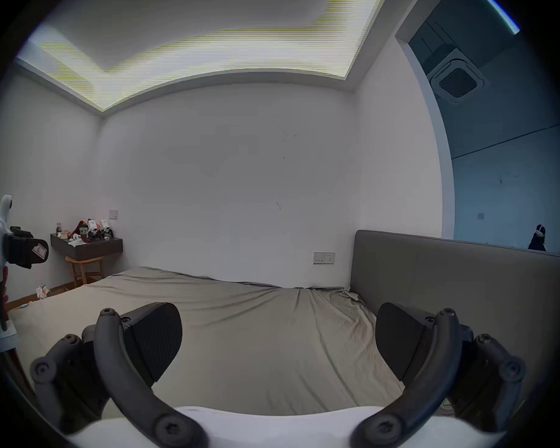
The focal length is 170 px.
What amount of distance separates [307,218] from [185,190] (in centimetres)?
107.4

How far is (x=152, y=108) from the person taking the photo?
1317 mm

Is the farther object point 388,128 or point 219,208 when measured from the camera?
point 219,208

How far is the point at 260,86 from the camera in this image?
4.377ft

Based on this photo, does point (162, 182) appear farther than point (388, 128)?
Yes

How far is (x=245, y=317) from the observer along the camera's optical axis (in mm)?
861

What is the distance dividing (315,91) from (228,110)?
2.794ft

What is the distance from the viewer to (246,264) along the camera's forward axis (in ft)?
4.538

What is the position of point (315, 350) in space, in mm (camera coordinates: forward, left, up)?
(615, -152, -543)

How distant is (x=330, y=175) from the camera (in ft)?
4.494

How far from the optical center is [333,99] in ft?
4.416

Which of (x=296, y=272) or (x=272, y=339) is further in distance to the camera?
(x=296, y=272)

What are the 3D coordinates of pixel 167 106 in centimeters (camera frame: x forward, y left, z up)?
(132.2, 120.3, 126.3)

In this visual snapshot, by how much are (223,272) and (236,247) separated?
25.1cm

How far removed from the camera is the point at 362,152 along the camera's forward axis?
1318mm

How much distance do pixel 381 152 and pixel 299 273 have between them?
3.703ft

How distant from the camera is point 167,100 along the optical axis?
131.8 centimetres

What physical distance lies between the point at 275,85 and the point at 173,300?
6.489ft

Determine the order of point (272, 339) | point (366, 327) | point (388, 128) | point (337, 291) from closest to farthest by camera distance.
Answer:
point (272, 339)
point (366, 327)
point (388, 128)
point (337, 291)

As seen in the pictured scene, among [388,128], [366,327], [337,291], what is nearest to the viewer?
[366,327]

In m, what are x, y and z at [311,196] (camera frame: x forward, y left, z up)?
(1.373, -0.257, 0.222)

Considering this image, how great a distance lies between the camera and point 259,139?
53.35 inches

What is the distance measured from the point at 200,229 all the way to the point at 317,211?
981 mm
